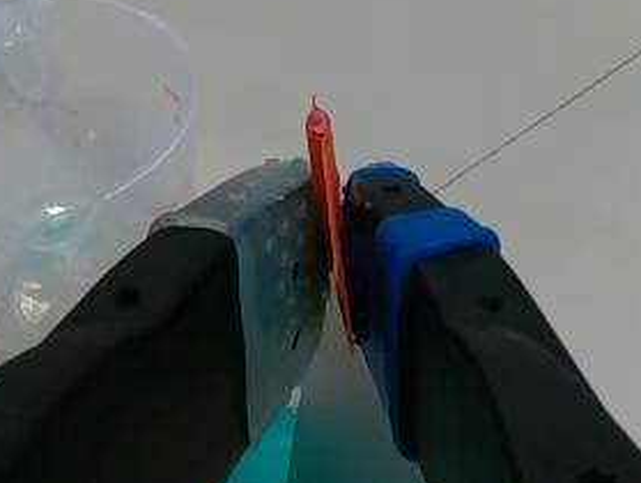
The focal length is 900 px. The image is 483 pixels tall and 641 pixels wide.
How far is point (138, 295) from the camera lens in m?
0.094

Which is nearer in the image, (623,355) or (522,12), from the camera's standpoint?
(623,355)

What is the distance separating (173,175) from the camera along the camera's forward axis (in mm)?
262

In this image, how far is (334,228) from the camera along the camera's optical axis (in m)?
0.126

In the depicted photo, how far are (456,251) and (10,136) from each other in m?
0.235

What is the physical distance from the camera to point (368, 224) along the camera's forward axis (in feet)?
0.375

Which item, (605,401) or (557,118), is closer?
(605,401)

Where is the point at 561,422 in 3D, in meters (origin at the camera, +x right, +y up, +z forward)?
(0.019, -0.015, 0.072)

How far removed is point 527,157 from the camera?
361 millimetres

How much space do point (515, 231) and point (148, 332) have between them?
269mm

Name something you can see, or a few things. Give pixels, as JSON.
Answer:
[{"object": "orange handle", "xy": [329, 210]}, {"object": "plate", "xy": [352, 463]}]

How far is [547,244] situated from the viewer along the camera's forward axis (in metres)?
0.336

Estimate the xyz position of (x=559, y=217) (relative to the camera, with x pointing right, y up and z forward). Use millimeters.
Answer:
(93, 9, 344)

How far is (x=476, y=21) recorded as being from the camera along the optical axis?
1.337 feet

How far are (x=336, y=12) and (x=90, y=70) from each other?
0.150m

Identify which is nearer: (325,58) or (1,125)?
(1,125)

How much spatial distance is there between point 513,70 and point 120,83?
0.182 m

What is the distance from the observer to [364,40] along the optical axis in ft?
1.307
